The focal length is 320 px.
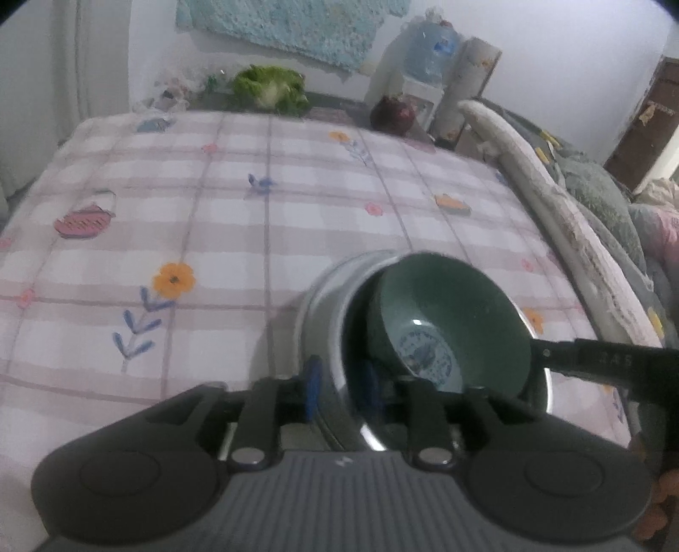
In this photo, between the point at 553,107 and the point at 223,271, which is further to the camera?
the point at 553,107

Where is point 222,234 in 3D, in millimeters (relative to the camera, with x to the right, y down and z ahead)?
(-106, -48, 269)

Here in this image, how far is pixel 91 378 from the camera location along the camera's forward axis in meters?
0.159

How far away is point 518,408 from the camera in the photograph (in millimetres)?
75

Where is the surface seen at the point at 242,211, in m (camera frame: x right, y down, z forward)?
(-0.095, -0.074, 0.293)

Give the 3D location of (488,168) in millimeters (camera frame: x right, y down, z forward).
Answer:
(303, -244, 568)

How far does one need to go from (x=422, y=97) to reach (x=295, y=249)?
5.917 ft

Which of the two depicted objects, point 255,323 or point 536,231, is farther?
point 536,231

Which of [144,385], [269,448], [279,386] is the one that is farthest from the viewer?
[144,385]

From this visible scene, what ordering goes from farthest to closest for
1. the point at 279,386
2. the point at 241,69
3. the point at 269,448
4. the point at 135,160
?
the point at 241,69, the point at 135,160, the point at 279,386, the point at 269,448

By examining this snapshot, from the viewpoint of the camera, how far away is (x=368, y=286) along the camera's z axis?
7.40 inches

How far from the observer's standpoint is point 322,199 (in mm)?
338

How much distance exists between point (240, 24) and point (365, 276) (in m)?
1.981

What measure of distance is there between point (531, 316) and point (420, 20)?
1.959 meters

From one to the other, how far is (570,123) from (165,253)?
2890mm

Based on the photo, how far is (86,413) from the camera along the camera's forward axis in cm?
14.4

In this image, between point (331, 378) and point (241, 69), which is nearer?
point (331, 378)

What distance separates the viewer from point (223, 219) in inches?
11.00

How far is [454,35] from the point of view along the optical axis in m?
1.302

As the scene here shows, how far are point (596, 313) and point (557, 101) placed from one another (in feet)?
7.694

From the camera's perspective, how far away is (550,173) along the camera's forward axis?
1.876 feet

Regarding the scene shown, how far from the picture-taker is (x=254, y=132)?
1.312ft

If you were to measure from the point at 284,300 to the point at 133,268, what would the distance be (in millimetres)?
131
